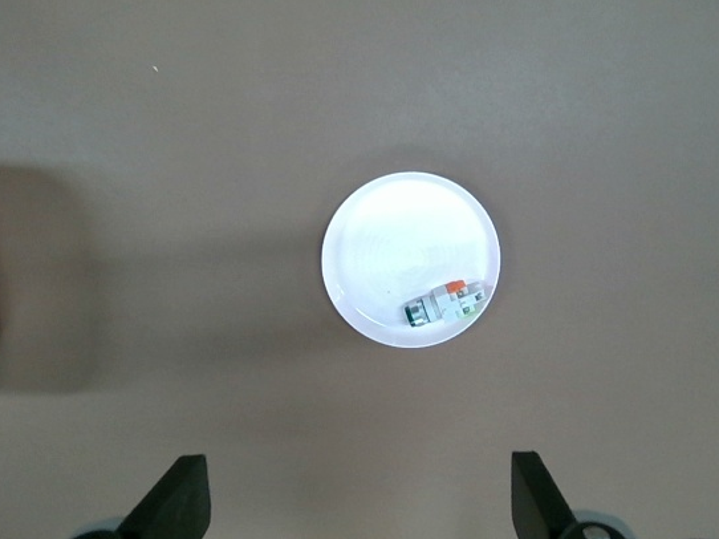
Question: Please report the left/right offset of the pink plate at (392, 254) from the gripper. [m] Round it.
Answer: 0.01 to the right

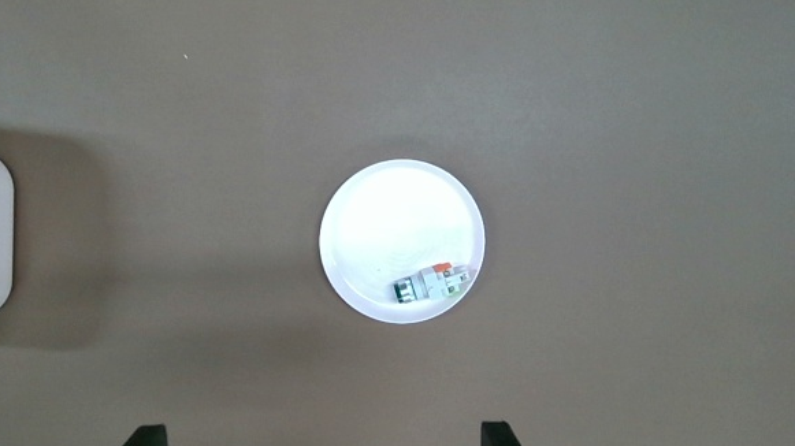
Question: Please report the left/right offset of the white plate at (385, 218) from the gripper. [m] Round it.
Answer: 0.04 to the right

